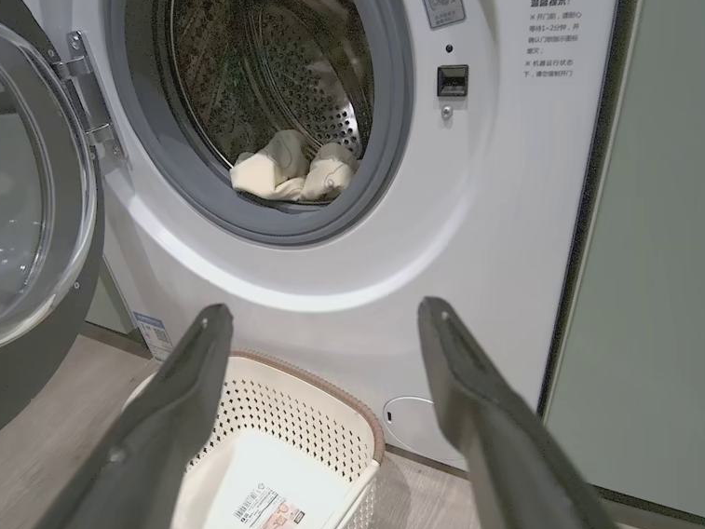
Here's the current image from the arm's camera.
Please tell me whether the point at <399, 47> or the point at <69, 55> is farther from the camera.
Answer:
point at <69, 55>
What's the distance from my viewpoint to the point at <360, 329> (cm)? Digits only.
Answer:
50.8
Is the point at <617, 377> nearer the camera than the point at <281, 472> is?
Answer:
yes
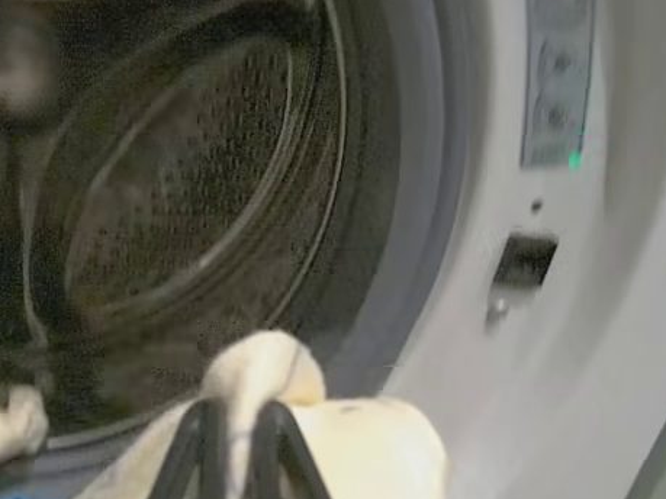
Please tell me whether the point at <50, 369> or the point at <424, 21> is farther from the camera.
Answer:
point at <50, 369>
What's the distance from my viewpoint to the point at <360, 157> (cm)? Digits only.
Answer:
27.4
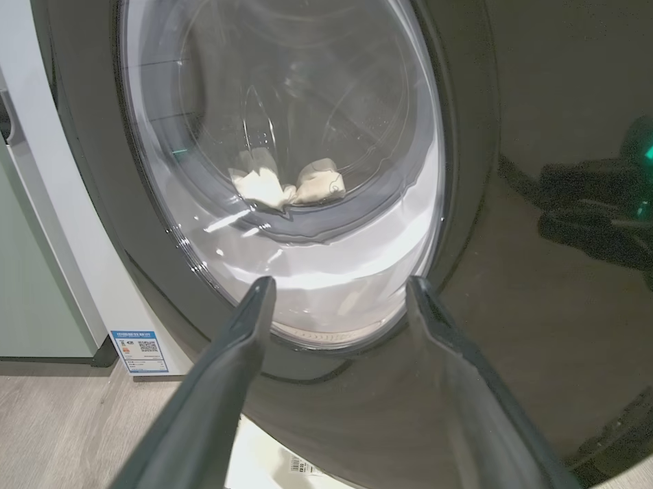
Please tell me whether the point at <112, 314> or the point at <62, 370> is farther from the camera.
Answer:
point at <62, 370>
What's the distance from my viewpoint to the point at <60, 234> (cm)? Digits only.
Answer:
45.0
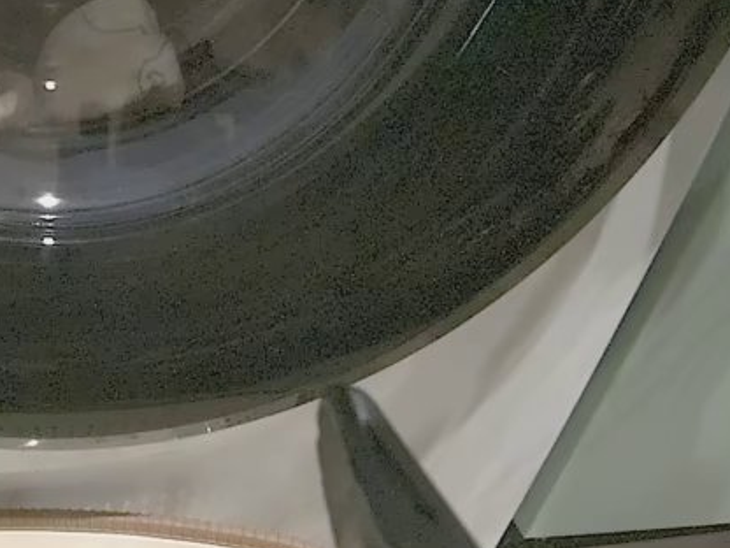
Please tell me whether the point at <46, 304> or the point at <13, 471> is farther from the camera.
Answer:
point at <13, 471>
What's the distance from my viewpoint to the point at <346, 164> (cm)? Digits only.
Answer:
36.7
